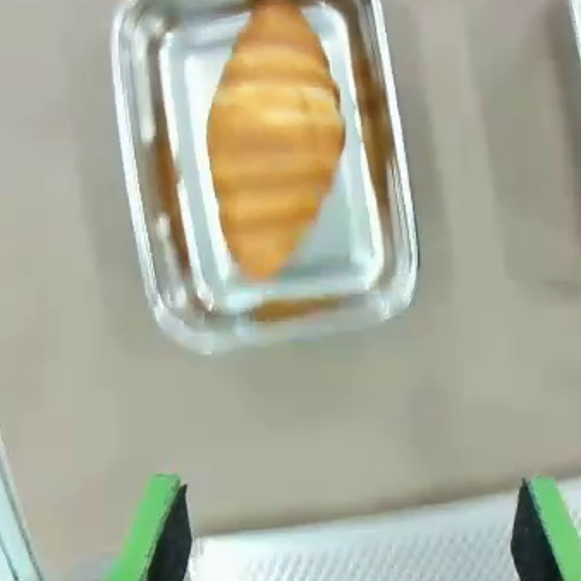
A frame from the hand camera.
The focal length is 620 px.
will need to grip the croissant-shaped bread at (274, 119), how wide is it
a. 145 millimetres
b. 672 millimetres
c. 67 millimetres
d. 312 millimetres
c
